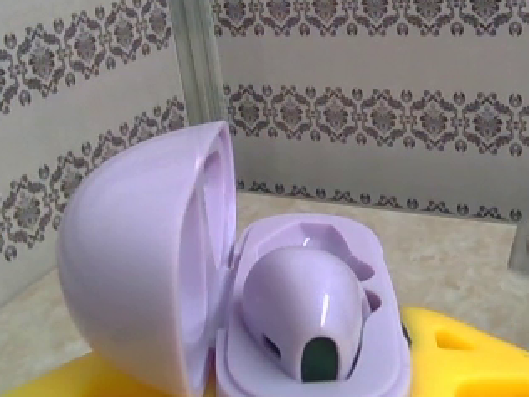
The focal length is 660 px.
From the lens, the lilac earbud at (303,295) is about 0.066 m away.
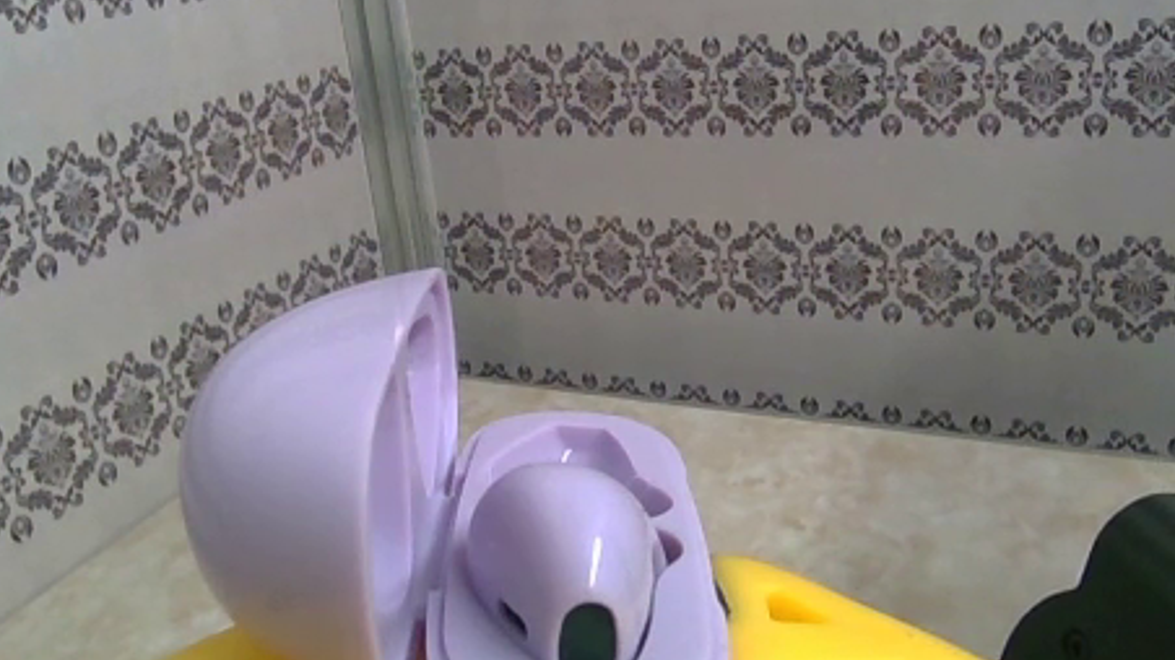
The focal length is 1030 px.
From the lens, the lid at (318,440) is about 0.064 m away.
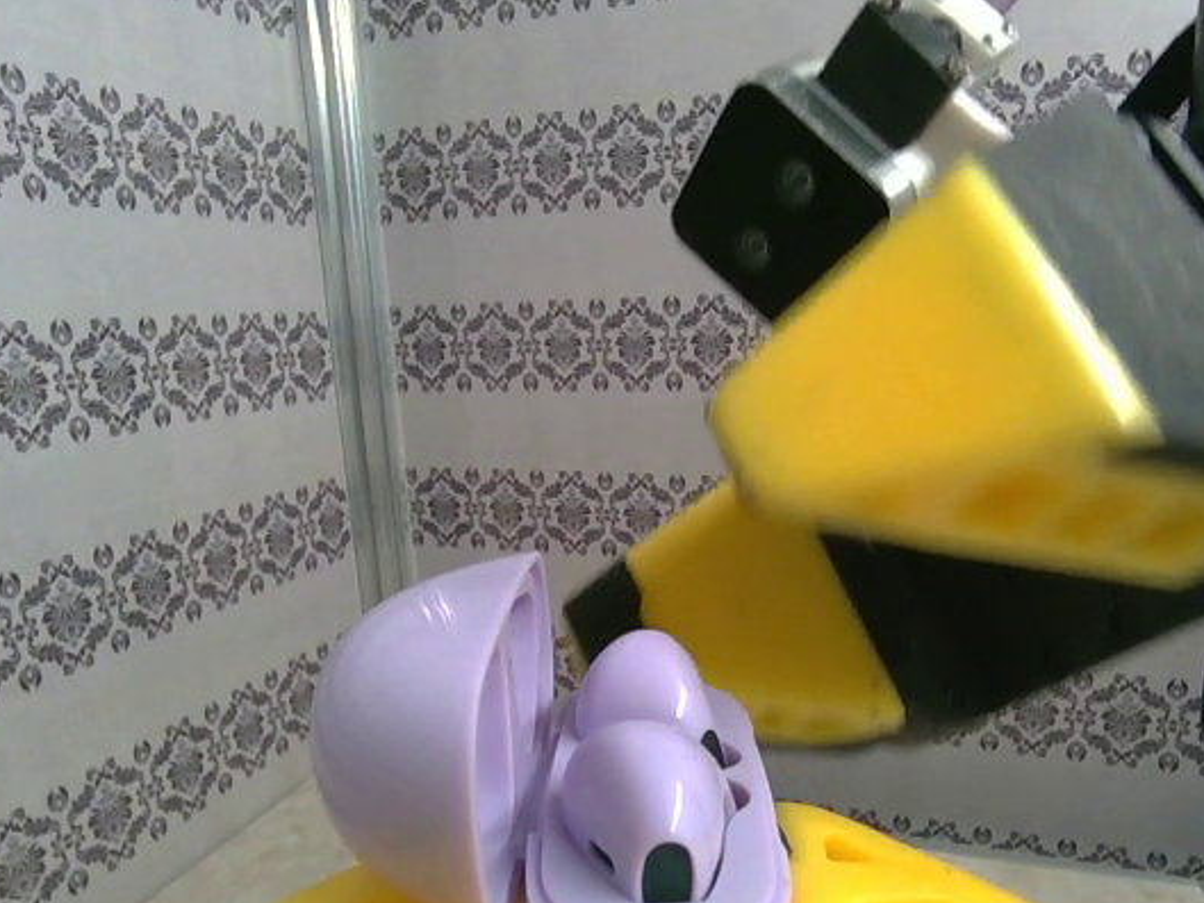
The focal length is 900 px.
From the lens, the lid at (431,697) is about 0.064 m away.
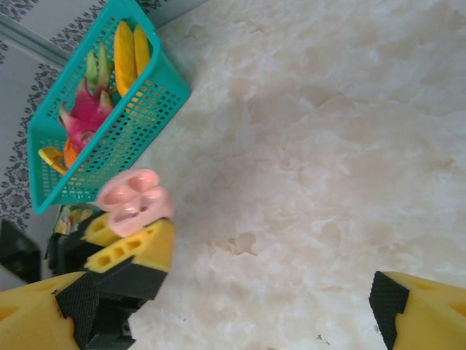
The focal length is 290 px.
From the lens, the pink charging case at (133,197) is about 0.222 m away.
